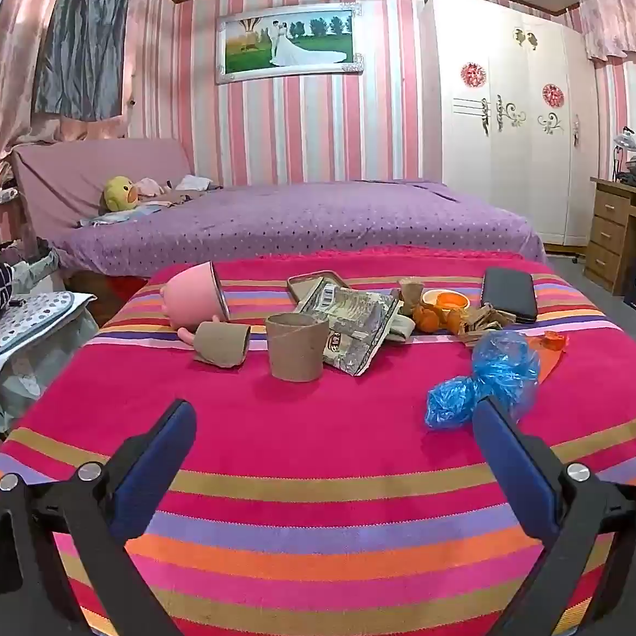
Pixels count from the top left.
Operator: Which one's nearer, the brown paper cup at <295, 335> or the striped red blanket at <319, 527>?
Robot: striped red blanket
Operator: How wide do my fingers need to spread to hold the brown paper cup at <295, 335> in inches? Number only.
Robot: 2.0
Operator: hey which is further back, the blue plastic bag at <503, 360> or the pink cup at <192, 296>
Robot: pink cup
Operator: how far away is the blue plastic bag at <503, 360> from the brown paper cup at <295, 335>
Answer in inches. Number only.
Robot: 6.7
